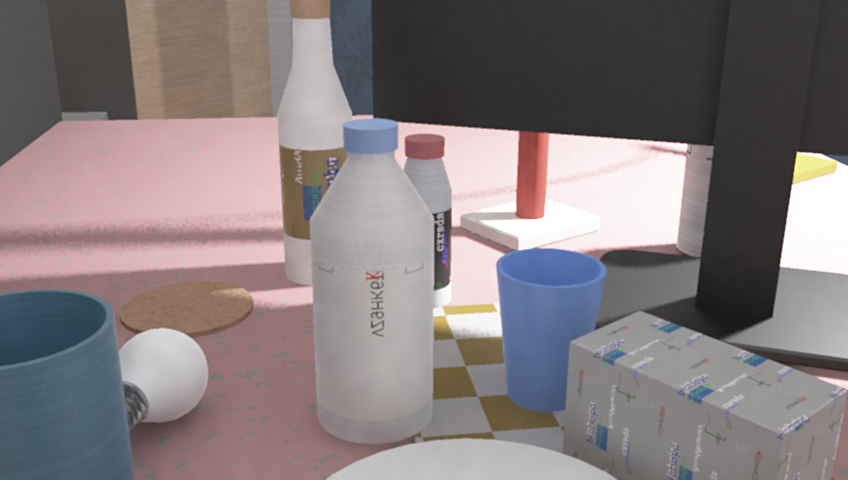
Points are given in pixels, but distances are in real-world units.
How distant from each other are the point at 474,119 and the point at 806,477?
14.84 inches

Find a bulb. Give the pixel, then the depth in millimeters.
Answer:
[161,376], 498 millimeters

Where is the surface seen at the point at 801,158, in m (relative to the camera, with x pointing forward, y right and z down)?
(1.078, 0.463, -0.100)

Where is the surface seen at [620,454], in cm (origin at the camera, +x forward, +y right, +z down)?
(45.9, 10.3, 11.2)

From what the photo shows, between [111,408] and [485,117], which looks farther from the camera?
[485,117]

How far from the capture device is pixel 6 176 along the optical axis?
104.1cm

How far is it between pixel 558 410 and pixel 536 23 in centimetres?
29.2

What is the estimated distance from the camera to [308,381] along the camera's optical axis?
576mm

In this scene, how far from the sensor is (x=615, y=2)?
0.635m

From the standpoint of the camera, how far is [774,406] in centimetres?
40.6

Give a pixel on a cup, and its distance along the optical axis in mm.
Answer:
[545,319], 509 mm

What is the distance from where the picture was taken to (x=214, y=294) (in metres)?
0.701

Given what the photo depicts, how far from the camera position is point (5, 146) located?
1.102m

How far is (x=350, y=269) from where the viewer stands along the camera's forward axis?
0.469 m

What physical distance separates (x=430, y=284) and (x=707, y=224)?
0.250 meters

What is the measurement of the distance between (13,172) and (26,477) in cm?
78.3

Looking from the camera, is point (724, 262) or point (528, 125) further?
point (528, 125)

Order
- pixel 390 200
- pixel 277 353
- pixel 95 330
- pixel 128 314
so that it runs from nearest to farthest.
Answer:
1. pixel 95 330
2. pixel 390 200
3. pixel 277 353
4. pixel 128 314

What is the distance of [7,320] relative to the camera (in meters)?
0.426
